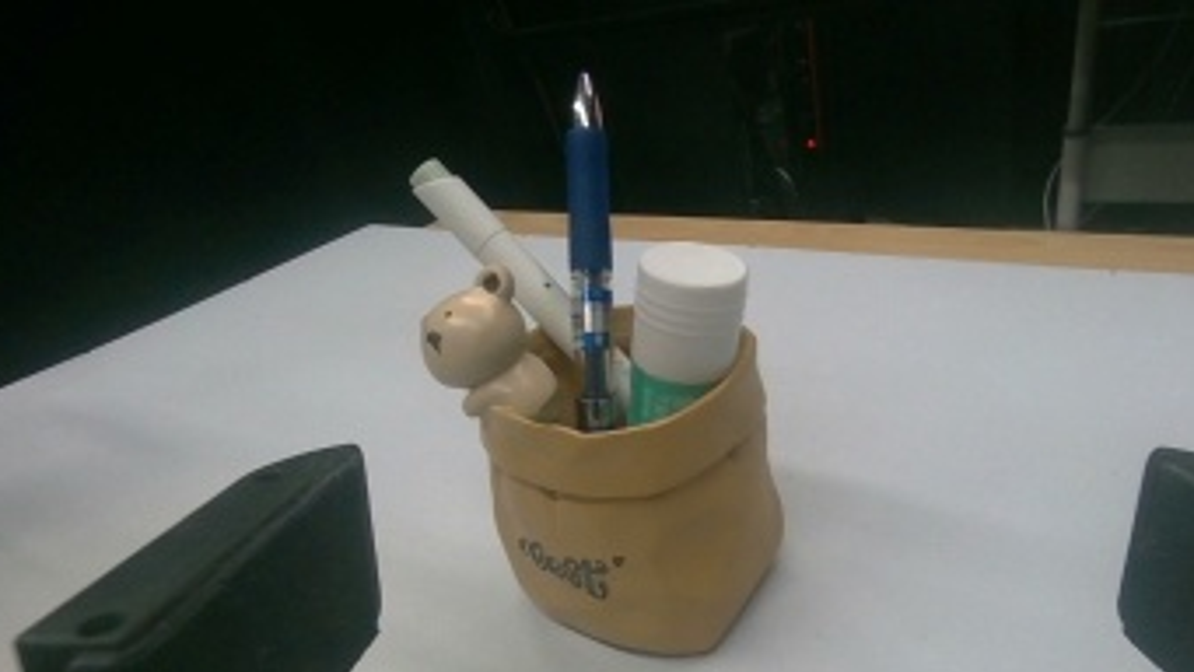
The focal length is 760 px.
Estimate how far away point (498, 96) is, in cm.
146.5
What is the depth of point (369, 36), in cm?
118.9
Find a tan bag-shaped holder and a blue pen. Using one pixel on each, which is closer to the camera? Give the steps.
Tan bag-shaped holder: pixel (639, 509), depth ≈ 18.4 cm
Blue pen: pixel (586, 148), depth ≈ 20.8 cm
Compare the depths: 18.4 < 20.8
Answer: tan bag-shaped holder
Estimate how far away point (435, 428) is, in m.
0.35
